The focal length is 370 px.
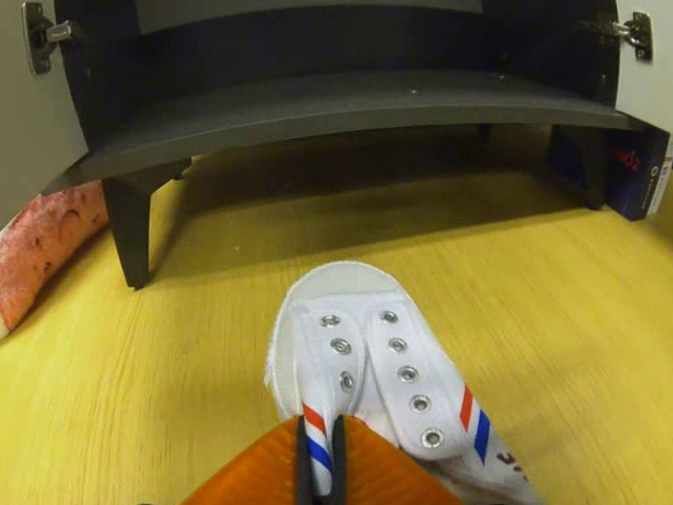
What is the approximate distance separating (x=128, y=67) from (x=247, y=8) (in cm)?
16.3

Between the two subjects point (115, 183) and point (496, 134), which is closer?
point (115, 183)

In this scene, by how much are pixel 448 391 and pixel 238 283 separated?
179mm

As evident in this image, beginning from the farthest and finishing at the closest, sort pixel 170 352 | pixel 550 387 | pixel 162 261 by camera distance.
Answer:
pixel 162 261
pixel 170 352
pixel 550 387

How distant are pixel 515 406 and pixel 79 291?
1.129 ft

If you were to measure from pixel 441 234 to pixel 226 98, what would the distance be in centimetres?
23.0

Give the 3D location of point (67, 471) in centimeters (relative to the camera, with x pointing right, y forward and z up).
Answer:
(-15.2, 12.8, -13.9)

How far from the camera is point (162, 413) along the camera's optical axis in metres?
0.170

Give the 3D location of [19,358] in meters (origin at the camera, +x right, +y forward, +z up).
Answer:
(-0.252, 0.197, -0.092)

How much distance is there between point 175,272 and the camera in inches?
10.98

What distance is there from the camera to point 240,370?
0.644ft

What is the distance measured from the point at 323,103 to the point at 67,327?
10.75 inches

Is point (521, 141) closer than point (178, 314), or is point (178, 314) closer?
point (178, 314)

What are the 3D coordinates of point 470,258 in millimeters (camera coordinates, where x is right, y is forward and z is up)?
(104, 270, -5)

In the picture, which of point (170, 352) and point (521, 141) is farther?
point (521, 141)

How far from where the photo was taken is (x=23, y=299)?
0.740 ft

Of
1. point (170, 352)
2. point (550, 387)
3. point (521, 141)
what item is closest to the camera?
point (550, 387)

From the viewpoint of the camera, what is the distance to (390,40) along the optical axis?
1.306 ft

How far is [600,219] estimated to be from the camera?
31.3 centimetres

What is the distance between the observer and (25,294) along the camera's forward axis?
229mm

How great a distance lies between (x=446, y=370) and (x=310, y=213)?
0.232m

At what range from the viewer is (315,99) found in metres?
0.242

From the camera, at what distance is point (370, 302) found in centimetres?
18.0
